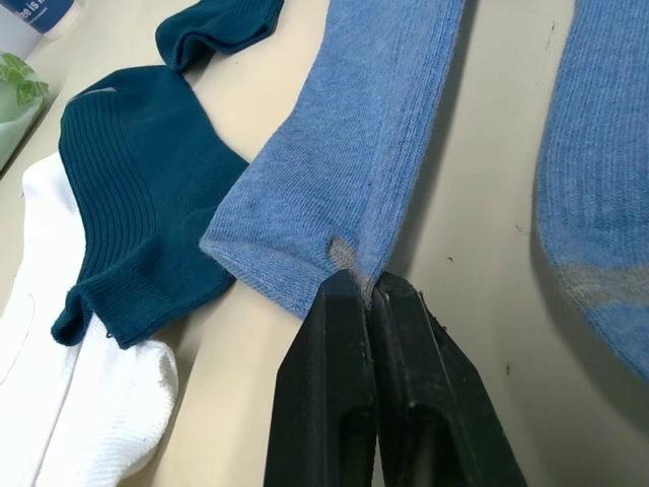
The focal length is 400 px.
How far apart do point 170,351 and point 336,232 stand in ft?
0.214

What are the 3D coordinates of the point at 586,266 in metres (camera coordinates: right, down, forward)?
(0.051, 0.005, 0.077)

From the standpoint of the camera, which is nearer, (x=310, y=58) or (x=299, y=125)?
(x=299, y=125)

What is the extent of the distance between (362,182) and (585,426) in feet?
0.255

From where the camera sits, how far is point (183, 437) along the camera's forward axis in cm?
11.6

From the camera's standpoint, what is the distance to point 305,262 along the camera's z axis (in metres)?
0.110

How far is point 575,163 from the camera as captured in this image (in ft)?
0.287

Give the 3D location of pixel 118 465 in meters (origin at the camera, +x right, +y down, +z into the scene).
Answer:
(-0.058, 0.064, 0.113)

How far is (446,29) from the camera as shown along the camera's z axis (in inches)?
4.72

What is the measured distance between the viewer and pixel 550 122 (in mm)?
96

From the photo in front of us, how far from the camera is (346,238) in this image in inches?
4.29

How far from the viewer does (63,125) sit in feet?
0.722

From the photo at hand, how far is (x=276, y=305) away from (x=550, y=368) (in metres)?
0.073

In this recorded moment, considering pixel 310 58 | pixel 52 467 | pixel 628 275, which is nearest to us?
pixel 628 275

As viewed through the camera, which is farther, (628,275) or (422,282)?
(422,282)

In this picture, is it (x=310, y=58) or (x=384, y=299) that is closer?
(x=384, y=299)

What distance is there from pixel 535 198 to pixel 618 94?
1.12 inches

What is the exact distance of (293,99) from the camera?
0.174 m

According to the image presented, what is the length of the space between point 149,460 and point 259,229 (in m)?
0.073

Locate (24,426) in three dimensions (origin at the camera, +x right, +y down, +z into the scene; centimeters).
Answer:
(-11.0, 6.9, 14.8)

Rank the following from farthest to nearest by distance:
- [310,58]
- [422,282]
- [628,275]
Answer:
[310,58] → [422,282] → [628,275]

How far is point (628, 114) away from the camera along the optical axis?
0.284 ft
